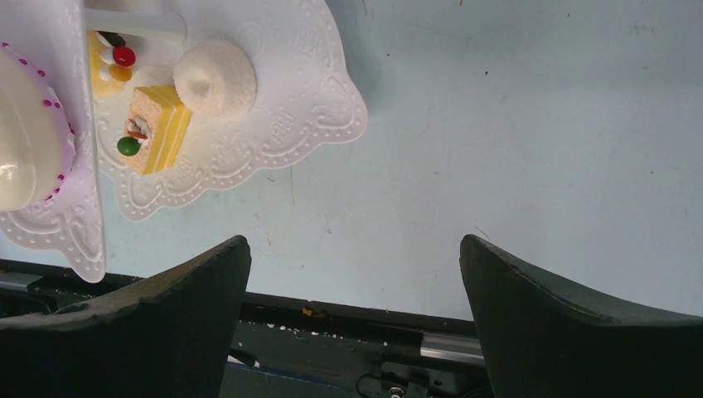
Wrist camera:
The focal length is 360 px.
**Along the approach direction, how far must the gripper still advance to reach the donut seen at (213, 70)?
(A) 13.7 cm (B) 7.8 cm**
(A) 13.7 cm

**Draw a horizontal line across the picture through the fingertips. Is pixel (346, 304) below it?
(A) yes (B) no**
(A) yes

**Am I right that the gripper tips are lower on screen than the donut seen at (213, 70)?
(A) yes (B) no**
(A) yes

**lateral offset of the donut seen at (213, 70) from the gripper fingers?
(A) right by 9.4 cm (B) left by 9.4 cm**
(B) left by 9.4 cm

